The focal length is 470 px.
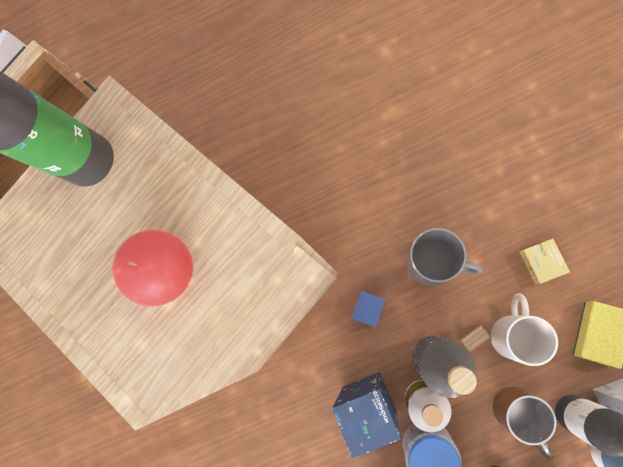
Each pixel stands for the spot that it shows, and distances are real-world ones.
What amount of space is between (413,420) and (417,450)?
0.04m

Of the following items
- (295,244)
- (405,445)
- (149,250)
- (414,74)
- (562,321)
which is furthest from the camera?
(414,74)

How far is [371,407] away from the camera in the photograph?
0.65 m

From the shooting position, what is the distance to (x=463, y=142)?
89.1 centimetres

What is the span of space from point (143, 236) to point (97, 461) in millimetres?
686

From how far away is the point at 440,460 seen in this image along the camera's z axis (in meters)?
0.70

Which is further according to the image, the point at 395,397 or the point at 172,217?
the point at 395,397

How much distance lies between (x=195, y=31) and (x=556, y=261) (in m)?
0.86

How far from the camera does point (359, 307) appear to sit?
0.83 m

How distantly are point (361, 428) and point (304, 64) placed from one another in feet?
2.30

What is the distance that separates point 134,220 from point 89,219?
2.02 inches

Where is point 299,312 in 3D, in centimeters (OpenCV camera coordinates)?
(-2.0, 13.3, 78.9)

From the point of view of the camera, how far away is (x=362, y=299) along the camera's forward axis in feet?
2.73

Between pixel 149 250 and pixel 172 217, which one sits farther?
pixel 172 217

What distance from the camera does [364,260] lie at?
88.1 cm

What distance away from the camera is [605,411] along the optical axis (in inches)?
26.11

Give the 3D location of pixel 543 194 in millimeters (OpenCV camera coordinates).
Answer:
(425, -72, 855)

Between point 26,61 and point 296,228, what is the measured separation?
0.51 m

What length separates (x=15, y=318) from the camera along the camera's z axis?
963 millimetres

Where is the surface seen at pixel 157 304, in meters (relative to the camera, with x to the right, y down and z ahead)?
(-0.141, 0.065, 0.429)

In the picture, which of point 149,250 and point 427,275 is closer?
point 149,250

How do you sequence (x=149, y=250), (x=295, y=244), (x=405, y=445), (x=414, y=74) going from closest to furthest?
1. (x=149, y=250)
2. (x=295, y=244)
3. (x=405, y=445)
4. (x=414, y=74)

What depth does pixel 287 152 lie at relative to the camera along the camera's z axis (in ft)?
3.08
